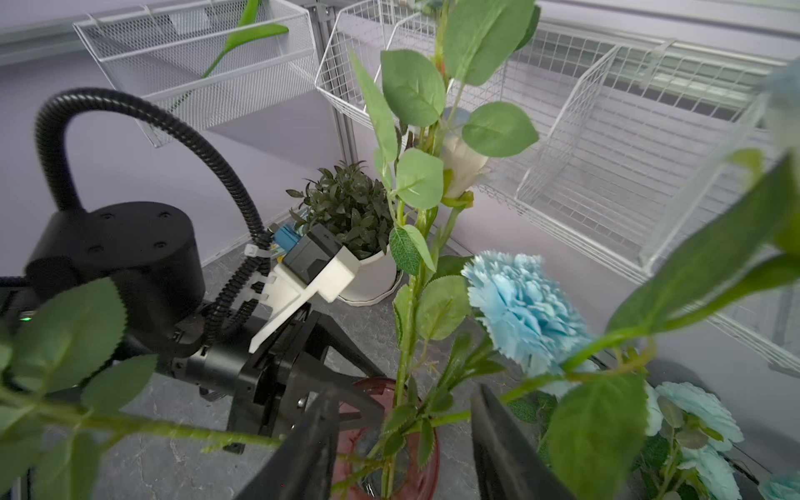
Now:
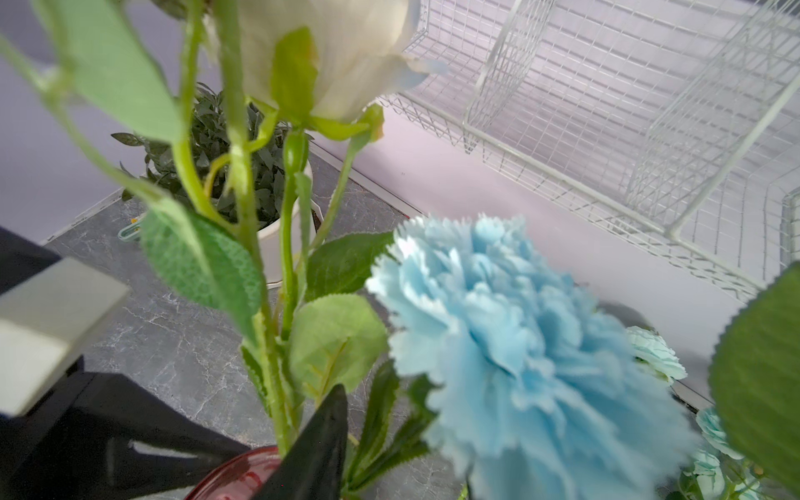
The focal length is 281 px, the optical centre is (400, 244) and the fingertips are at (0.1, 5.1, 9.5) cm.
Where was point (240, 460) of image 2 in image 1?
[381, 381]
